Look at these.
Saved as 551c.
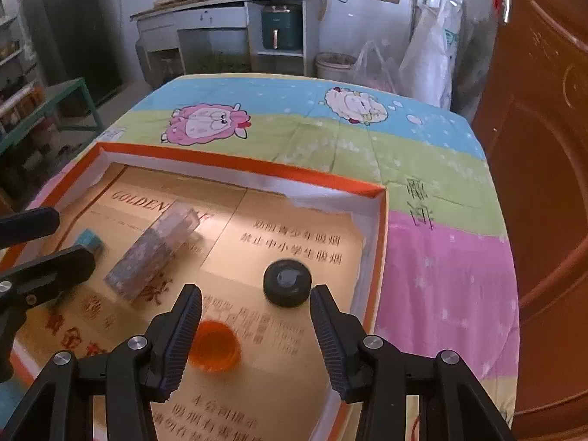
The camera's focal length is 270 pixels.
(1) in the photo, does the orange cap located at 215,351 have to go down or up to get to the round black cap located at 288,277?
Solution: Up
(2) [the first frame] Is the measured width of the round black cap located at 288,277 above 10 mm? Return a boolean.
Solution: True
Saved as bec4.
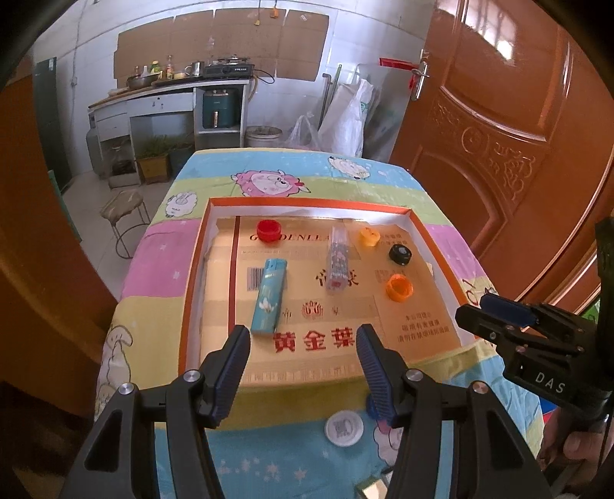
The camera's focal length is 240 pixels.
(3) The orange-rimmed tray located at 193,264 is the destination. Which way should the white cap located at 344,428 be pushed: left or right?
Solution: Left
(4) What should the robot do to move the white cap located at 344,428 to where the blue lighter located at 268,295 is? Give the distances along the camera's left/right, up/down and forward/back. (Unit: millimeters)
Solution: 64 mm left / 101 mm up / 62 mm forward
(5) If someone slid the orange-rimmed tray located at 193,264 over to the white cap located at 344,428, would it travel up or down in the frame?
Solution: Down
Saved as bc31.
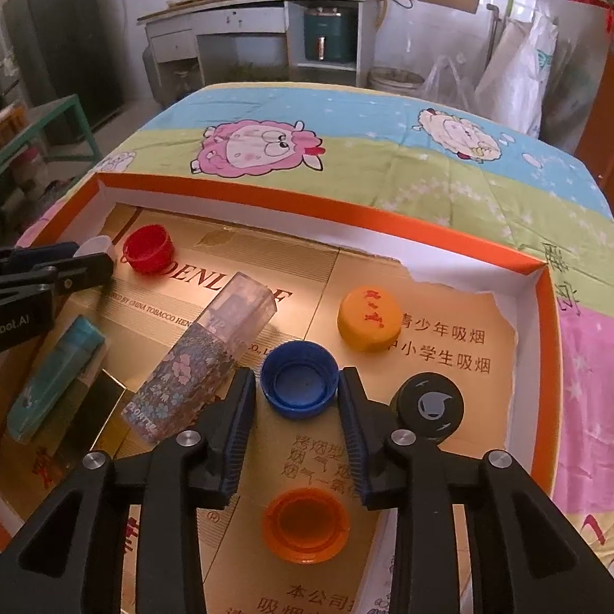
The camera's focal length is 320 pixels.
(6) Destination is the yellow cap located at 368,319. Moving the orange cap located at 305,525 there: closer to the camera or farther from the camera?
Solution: Farther
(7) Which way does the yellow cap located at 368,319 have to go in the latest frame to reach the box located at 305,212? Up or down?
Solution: Up
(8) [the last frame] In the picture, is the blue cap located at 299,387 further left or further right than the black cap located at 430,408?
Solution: Left
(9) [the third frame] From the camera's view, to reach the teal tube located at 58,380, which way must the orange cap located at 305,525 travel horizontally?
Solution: Left
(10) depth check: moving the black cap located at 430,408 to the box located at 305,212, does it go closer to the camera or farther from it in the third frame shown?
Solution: Farther
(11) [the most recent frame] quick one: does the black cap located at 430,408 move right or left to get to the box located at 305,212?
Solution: Left
